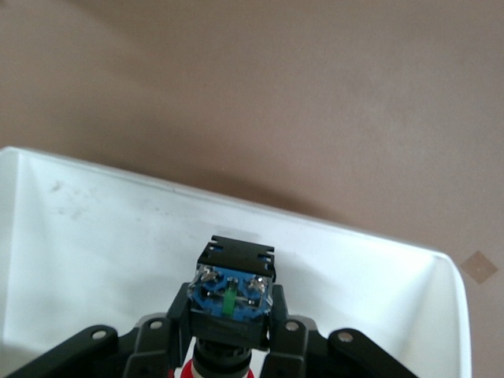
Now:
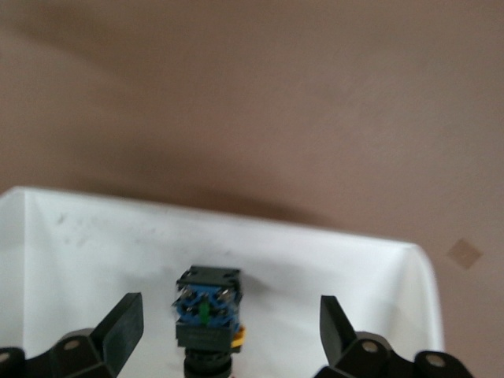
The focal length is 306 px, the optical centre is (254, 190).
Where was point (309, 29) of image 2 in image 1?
[343, 9]
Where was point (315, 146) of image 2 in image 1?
[335, 137]
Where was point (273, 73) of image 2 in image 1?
[299, 53]
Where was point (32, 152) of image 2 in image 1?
[30, 113]
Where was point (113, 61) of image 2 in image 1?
[125, 23]
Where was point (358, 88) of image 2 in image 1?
[389, 79]
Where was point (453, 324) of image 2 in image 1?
hidden
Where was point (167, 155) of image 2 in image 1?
[175, 131]
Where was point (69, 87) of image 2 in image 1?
[76, 46]
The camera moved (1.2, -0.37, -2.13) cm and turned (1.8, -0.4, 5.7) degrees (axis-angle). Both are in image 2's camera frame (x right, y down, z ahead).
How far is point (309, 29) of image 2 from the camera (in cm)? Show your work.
In image 1: (343, 9)
Lens distortion: small
Corrected for the turn = (343, 9) rotated by (-1.8, 0.4, -5.7) degrees = (326, 14)
Parallax in x = 326 - 309 = 17 px
Pixels from centre = 326 - 254 = 72 px
Depth = (focal length * move right - pixels from centre * move ahead) / parallax = (306 * 1.2 - 72 * (-2.13)) / 17 = (367.2 - (-153.36)) / 17 = 520.56 / 17 = 30.6 cm
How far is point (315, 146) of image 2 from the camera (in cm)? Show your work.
In image 1: (335, 137)
Lens distortion: small
Corrected for the turn = (335, 137) rotated by (-1.8, 0.4, -5.7) degrees = (332, 139)
Parallax in x = 332 - 315 = 17 px
Pixels from centre = 332 - 254 = 78 px
Depth = (focal length * move right - pixels from centre * move ahead) / parallax = (306 * 1.2 - 78 * (-2.13)) / 17 = (367.2 - (-166.14)) / 17 = 533.34 / 17 = 31.4 cm
